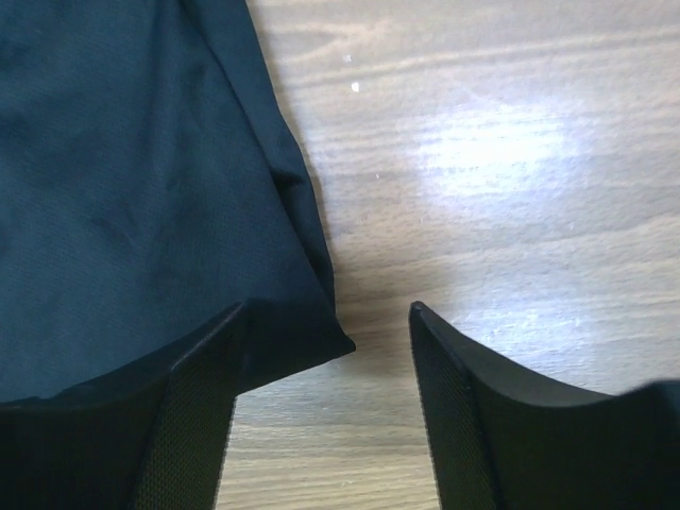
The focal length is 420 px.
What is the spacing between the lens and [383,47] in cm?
15.5

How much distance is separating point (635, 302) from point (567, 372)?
0.123ft

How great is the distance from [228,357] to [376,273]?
6.8cm

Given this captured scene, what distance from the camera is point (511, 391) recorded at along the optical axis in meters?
0.071

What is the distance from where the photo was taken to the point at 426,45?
15.4 cm

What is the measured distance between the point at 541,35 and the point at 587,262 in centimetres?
8.6

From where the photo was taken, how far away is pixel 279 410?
18.1cm

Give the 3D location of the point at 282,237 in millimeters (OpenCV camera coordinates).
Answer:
(-22, -7, 153)

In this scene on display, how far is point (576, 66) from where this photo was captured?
15.0cm

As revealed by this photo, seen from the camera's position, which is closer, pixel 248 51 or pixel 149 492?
pixel 149 492

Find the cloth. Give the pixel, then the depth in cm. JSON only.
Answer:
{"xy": [128, 191], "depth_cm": 15.9}

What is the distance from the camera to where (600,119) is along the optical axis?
0.152 metres

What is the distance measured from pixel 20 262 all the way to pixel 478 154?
0.611ft

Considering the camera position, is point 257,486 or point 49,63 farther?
point 257,486

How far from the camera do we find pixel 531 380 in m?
0.079

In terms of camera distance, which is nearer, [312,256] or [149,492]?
[149,492]

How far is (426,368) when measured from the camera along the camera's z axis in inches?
4.90

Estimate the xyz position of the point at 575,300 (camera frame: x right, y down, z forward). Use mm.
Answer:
(91, 17, 162)
